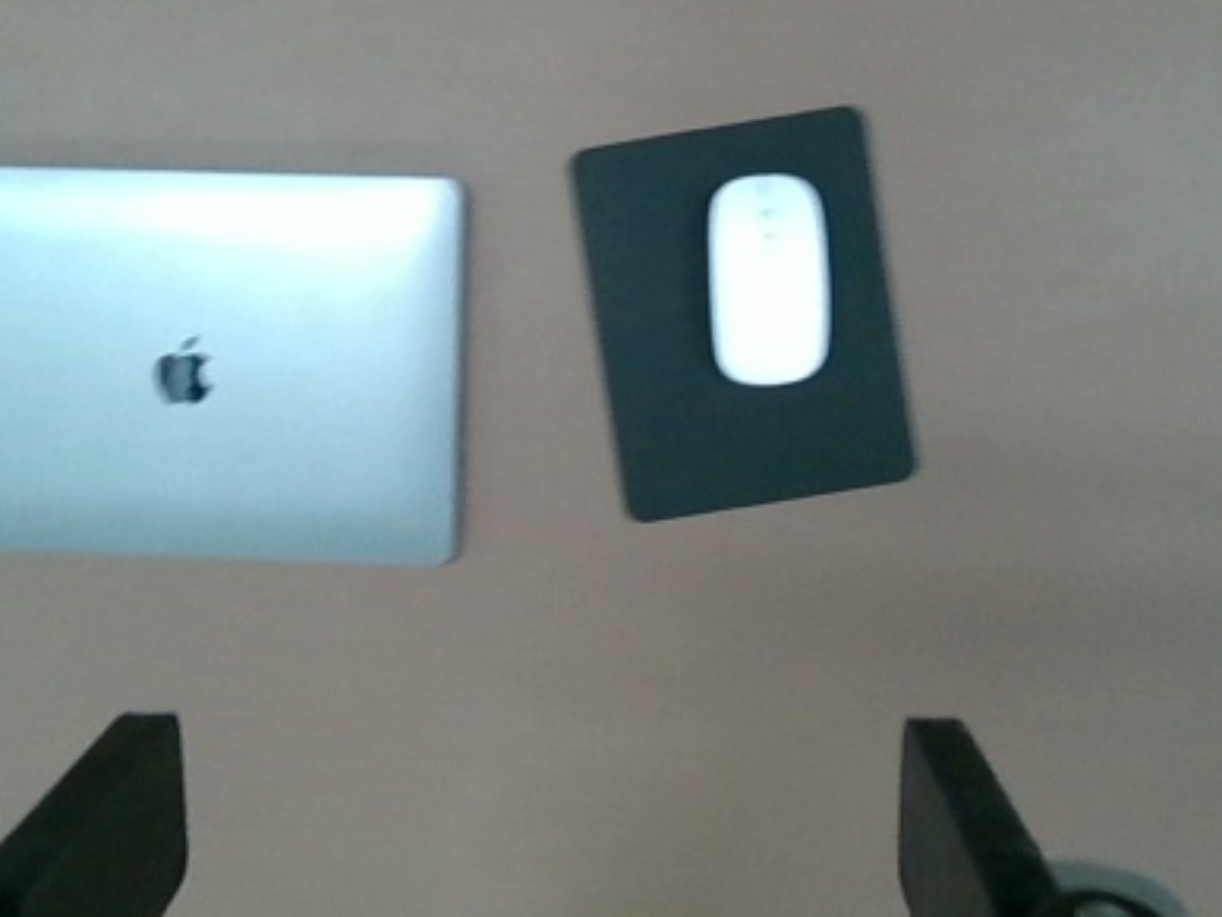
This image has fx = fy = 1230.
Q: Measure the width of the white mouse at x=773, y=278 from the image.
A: Roughly 2.5 inches.
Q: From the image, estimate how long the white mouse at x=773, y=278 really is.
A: Roughly 4.5 inches.
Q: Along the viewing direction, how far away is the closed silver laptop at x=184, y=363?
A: Roughly 26.3 inches.
